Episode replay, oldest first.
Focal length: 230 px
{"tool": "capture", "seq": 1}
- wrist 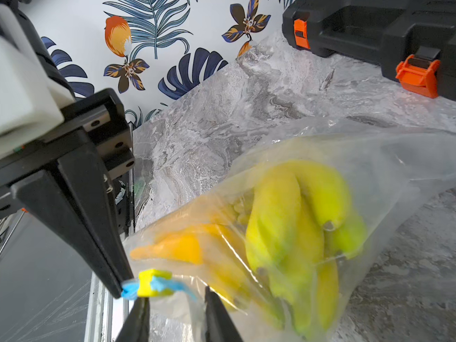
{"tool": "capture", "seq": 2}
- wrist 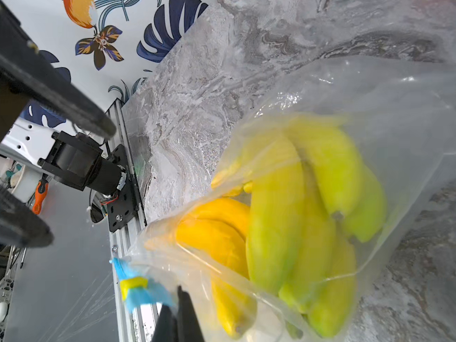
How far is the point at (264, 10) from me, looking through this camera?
45.3 cm
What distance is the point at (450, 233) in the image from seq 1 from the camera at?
25.3 cm
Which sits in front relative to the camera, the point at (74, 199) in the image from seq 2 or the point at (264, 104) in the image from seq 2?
the point at (264, 104) in the image from seq 2
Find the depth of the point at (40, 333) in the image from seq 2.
39.9 cm
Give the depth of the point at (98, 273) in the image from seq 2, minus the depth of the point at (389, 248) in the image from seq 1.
12.5 cm
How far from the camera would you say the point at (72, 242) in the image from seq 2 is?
46.9 cm
